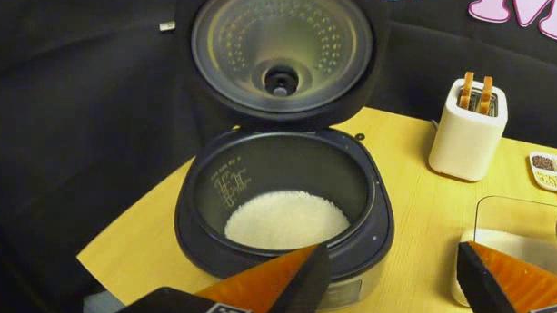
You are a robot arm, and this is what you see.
* **point [203, 246] minus point [285, 298] depth (cm):** 15.6
* **closest between point [498, 126] and point [200, 261]:** point [200, 261]
* **point [298, 241] range from camera (cm):** 35.9
* **line length point [200, 261] to point [219, 298] (cm):** 15.8
* **point [328, 151] camera distance (cm):** 37.7
